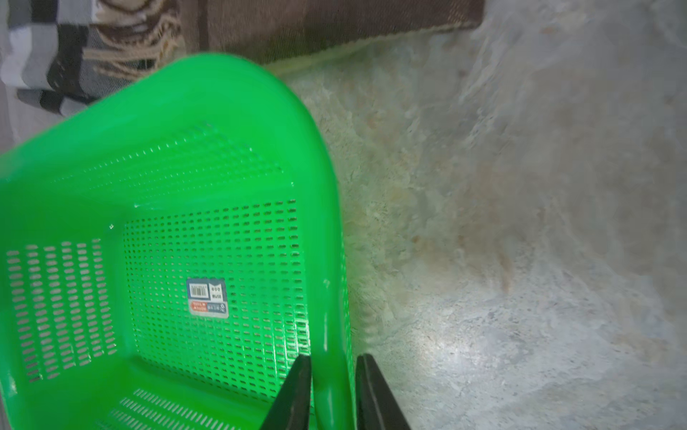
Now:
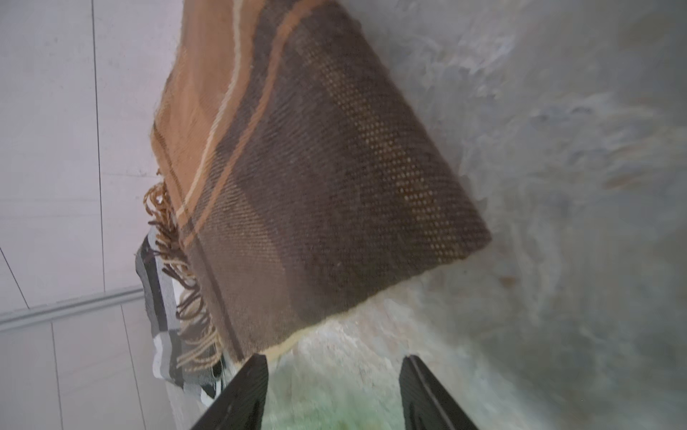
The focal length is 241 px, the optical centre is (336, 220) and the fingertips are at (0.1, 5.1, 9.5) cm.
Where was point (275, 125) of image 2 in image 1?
out of view
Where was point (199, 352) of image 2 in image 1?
[123, 58]
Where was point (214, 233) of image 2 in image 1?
out of view
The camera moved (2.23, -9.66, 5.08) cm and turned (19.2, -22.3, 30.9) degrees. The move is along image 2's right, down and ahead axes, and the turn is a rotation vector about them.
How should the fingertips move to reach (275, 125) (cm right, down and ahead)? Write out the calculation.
In image 1: out of view, so can't triangulate
Depth ≈ 11.4 cm
Right of the camera ≈ -2.9 cm
Down from the camera ≈ -4.2 cm
Offset = (right, down, depth) - fingertips = (-2.9, -4.2, 11.4) - (0.1, 5.1, 9.5) = (-3.0, -9.3, 1.9) cm
If I closed now, would that point be between the fingertips? no
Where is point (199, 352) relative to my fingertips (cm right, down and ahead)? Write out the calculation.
In image 1: (123, 58)
Lens distortion: small, but non-square pixels can throw off triangulation
Depth ≈ 28.2 cm
Right of the camera ≈ -16.1 cm
Down from the camera ≈ 14.4 cm
Offset = (right, down, depth) - fingertips = (-16.1, 14.4, 28.2) - (0.1, 5.1, 9.5) = (-16.2, 9.3, 18.7) cm
If I closed now, would that point be between the fingertips? no
